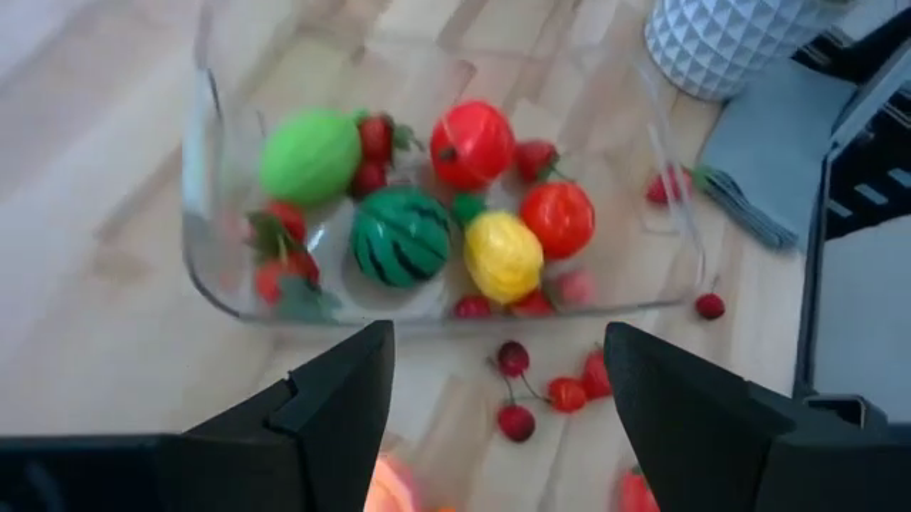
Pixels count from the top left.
Between the strawberry at [535, 151] and the striped watermelon, the greater distance from the camera belongs to the strawberry.
The real width of the striped watermelon is roughly six centimetres.
